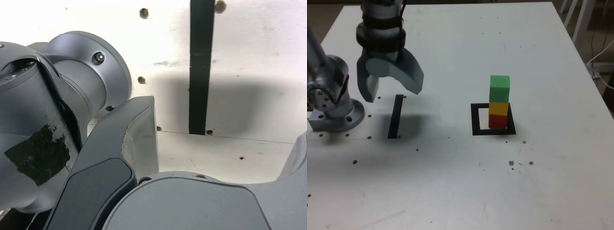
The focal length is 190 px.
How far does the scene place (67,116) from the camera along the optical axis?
151 mm

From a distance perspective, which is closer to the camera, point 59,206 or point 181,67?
point 59,206

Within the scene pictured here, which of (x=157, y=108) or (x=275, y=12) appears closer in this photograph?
(x=275, y=12)

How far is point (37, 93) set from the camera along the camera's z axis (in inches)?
4.87

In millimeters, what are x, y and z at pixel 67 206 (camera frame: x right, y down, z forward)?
(-28, 30, 60)

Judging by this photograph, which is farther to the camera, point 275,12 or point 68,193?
point 275,12

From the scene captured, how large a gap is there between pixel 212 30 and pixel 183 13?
0.097ft

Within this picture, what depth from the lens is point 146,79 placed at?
8.16 inches

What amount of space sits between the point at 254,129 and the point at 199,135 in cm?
6.2

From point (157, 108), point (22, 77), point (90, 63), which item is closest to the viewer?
point (22, 77)

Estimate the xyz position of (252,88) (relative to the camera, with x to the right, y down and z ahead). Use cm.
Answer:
(10.0, -2.7, 18.5)

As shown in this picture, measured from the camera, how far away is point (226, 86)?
0.191 metres

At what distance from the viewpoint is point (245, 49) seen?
16.5 centimetres

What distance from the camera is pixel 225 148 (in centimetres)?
24.0

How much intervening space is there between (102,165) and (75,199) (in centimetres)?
1.5

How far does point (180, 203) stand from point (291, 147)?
22.3 cm

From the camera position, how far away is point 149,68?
0.651 ft

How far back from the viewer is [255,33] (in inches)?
6.14

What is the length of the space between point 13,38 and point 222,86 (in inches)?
9.54

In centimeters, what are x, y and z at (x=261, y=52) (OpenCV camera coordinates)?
(9.6, -5.5, 16.4)

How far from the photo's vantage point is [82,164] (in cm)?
7.3

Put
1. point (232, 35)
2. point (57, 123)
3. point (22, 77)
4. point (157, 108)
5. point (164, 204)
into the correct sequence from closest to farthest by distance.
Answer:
point (164, 204)
point (22, 77)
point (57, 123)
point (232, 35)
point (157, 108)
